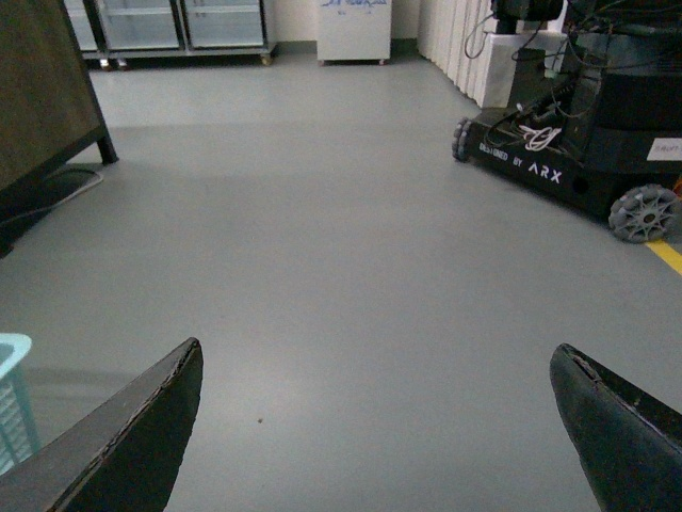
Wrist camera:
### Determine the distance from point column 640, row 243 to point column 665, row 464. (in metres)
The distance is about 1.248m.

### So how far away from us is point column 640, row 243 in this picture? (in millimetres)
It's about 1085mm away.

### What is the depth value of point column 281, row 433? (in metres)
I'd estimate 0.658m.

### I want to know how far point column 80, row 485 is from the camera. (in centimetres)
About 6.0cm.

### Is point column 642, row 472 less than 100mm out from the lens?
yes

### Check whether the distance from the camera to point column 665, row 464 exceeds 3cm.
yes

